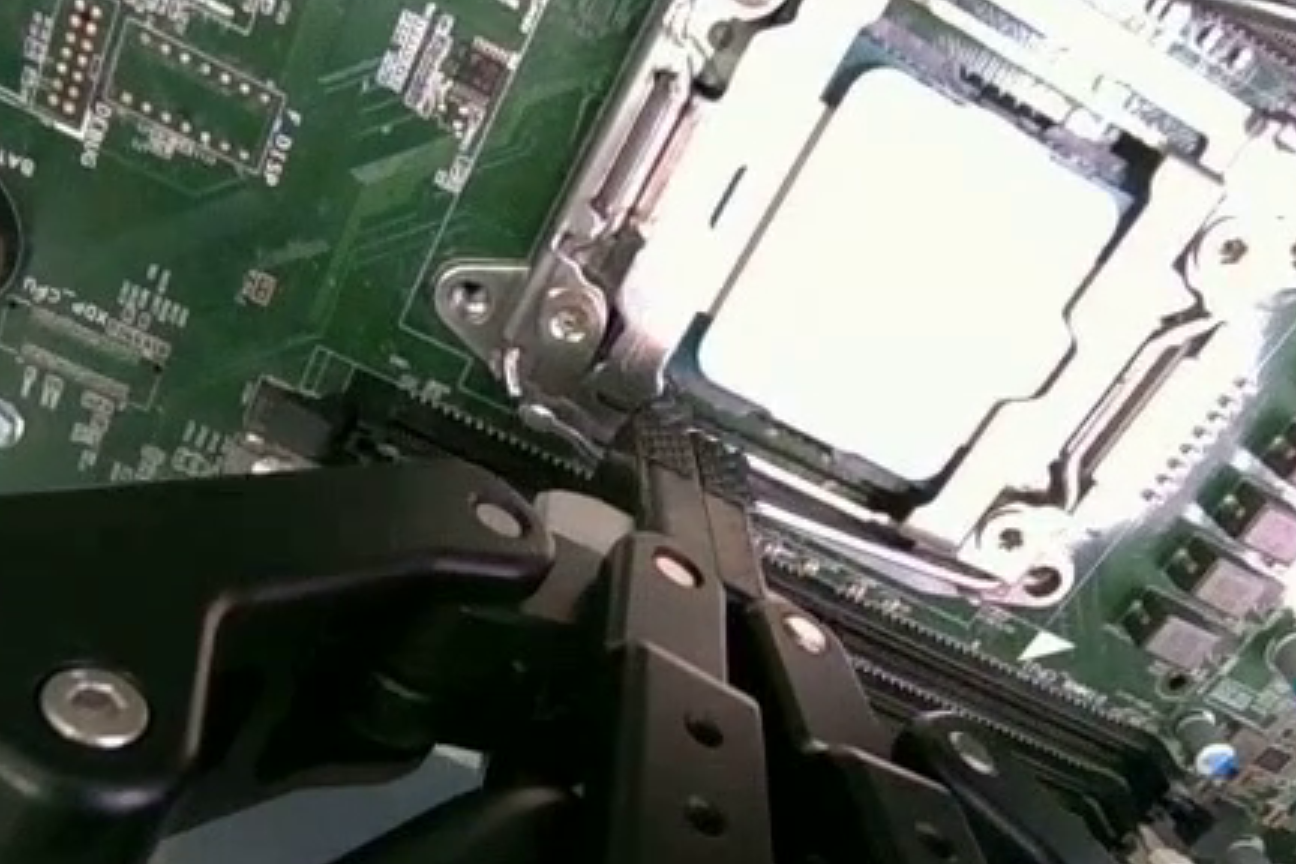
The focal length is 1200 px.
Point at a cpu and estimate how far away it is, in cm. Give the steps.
Position in the image: (898, 277)
Edge pixels: (822, 440), (1010, 126)
Apparent size = √((1010 - 822)² + (440 - 126)²) = 366 px
Physical size ≈ 4.4 cm
Distance from the camera = focal length × physical size / apparent size = 1200 × 4.4 / 366 = 14.4 cm
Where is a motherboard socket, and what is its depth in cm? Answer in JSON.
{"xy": [613, 217], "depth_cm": 14.6}
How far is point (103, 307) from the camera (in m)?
0.158
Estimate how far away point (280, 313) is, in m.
0.158
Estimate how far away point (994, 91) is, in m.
0.140
